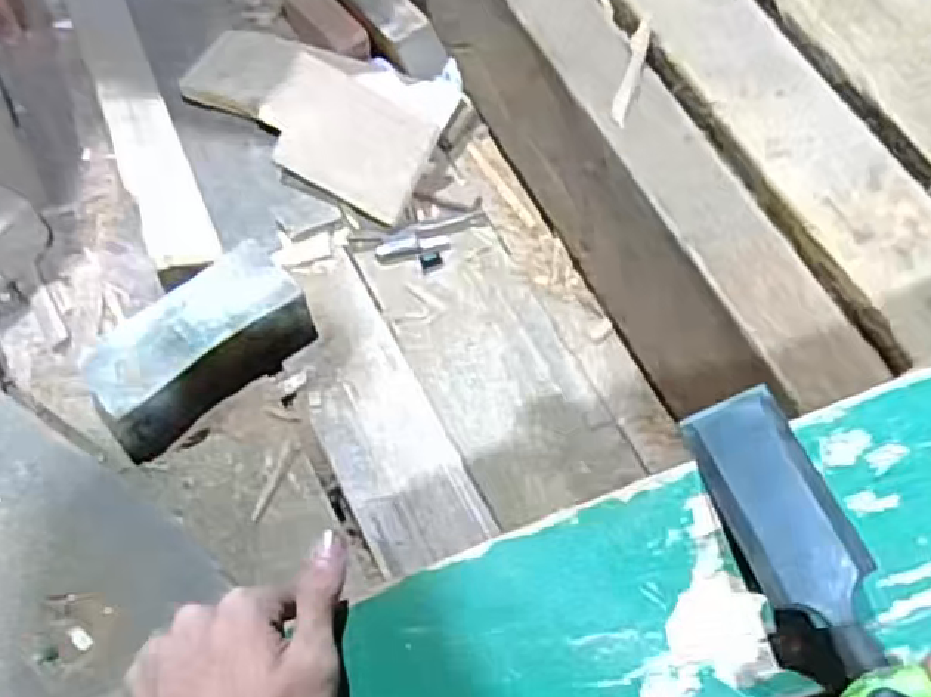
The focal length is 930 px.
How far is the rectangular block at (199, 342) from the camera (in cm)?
68.1
